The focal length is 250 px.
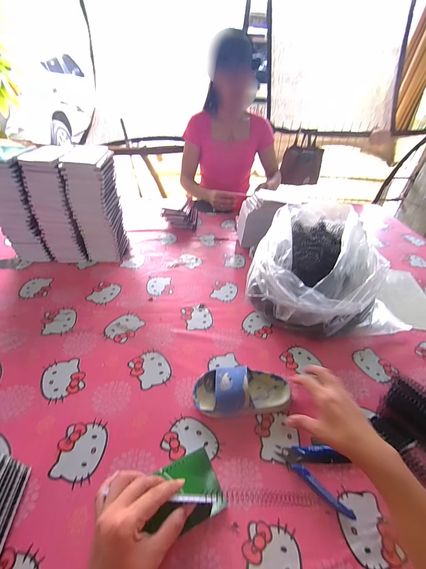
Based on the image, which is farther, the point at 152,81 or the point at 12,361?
the point at 152,81

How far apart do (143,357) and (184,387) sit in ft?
0.36

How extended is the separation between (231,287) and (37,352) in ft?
1.57

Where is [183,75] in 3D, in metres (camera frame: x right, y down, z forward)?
(-0.165, -1.188, 1.440)

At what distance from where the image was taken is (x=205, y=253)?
84.5 centimetres

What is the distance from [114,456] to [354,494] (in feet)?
1.20

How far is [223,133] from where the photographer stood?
1.21 metres

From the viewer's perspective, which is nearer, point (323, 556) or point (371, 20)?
point (323, 556)

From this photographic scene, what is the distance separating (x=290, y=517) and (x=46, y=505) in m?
0.34

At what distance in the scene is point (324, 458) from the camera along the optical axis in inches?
15.96

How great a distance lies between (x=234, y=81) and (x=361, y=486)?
136.7cm

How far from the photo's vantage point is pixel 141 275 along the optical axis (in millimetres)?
737

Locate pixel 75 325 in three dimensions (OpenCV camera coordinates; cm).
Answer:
(-31.7, 9.5, 58.6)

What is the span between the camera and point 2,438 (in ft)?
1.34

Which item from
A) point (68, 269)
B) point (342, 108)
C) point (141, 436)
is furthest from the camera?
point (342, 108)

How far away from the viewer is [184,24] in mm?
1378

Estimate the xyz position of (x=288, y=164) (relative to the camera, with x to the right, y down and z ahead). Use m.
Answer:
(0.494, -0.777, 1.645)

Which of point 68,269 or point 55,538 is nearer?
point 55,538

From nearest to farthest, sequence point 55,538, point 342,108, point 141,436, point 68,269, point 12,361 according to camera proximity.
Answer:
1. point 55,538
2. point 141,436
3. point 12,361
4. point 68,269
5. point 342,108

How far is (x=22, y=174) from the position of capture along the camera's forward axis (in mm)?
604

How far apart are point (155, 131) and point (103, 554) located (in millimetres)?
1765

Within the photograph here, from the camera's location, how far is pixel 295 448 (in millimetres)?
412

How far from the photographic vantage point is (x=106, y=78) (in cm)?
143.1
